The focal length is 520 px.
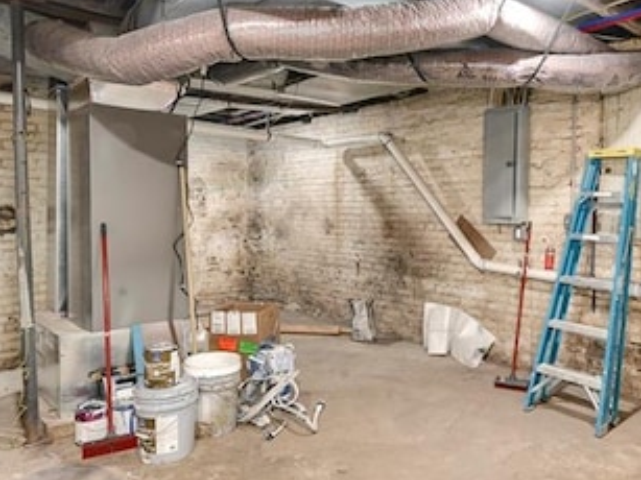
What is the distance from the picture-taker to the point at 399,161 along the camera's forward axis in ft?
16.6

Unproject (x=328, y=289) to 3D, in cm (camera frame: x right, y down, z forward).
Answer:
(17, 59, 643)

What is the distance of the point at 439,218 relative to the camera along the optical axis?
4.76 m

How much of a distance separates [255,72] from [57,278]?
6.62 feet

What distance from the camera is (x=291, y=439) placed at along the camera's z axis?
3.16 m

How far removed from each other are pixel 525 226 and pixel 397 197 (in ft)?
5.31

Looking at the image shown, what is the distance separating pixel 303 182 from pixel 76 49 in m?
3.80

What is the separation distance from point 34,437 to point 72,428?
175 mm

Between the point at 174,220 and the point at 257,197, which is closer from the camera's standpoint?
the point at 174,220

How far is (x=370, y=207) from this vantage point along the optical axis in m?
5.74

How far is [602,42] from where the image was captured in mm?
3152

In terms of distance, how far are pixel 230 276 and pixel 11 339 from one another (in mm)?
3248

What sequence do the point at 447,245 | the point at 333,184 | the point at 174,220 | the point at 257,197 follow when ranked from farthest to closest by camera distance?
1. the point at 257,197
2. the point at 333,184
3. the point at 447,245
4. the point at 174,220

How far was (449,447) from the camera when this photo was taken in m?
2.89

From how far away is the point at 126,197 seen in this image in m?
3.72

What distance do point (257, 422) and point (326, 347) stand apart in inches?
75.3

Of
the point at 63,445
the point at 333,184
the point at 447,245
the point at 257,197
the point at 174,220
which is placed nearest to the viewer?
the point at 63,445

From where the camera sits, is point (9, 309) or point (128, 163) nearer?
point (128, 163)

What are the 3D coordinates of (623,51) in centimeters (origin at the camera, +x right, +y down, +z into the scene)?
(201, -126, 310)

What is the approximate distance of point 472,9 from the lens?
2.46m

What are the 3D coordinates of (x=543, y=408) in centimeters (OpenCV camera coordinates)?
(154, 115, 335)

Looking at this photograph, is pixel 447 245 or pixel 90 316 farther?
pixel 447 245

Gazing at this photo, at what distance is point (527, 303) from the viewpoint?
13.4ft
